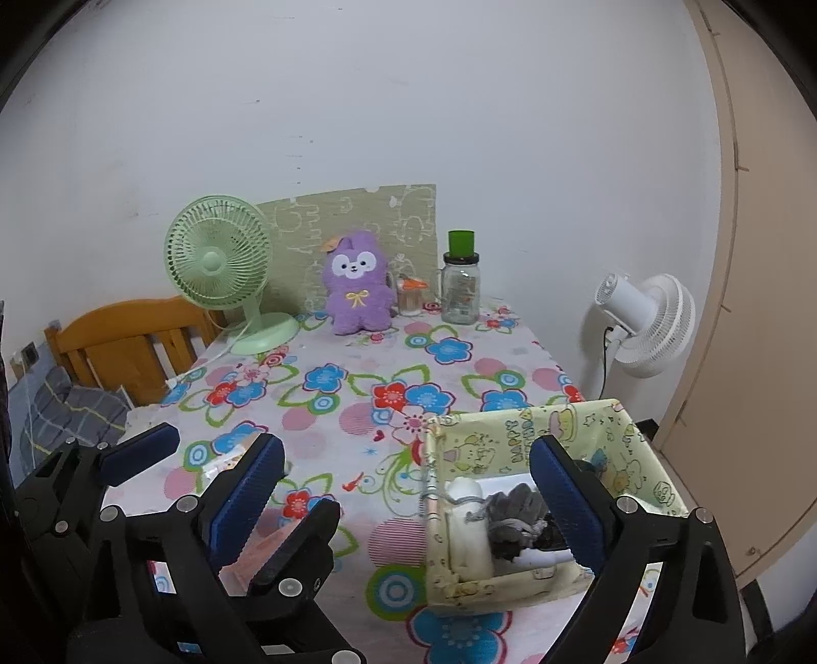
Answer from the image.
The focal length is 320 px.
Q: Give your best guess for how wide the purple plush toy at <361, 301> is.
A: 127 mm
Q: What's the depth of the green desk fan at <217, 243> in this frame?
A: 445 mm
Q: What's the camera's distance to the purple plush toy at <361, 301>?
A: 619 mm
